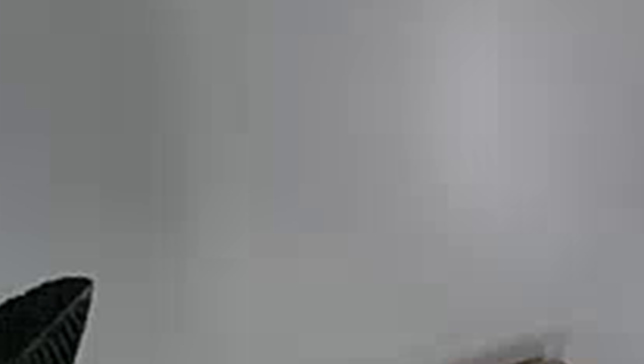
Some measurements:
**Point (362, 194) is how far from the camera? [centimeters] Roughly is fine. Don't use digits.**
thirty-three centimetres

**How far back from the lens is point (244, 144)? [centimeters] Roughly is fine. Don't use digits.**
twenty-nine centimetres

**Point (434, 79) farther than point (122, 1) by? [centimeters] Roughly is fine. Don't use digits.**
eight centimetres

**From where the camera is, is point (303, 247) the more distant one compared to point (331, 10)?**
yes

